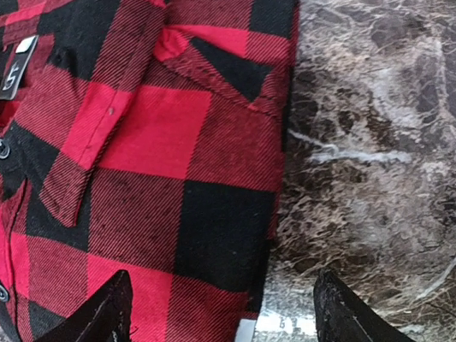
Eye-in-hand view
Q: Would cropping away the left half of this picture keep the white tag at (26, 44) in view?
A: no
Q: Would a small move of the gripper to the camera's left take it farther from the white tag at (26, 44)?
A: no
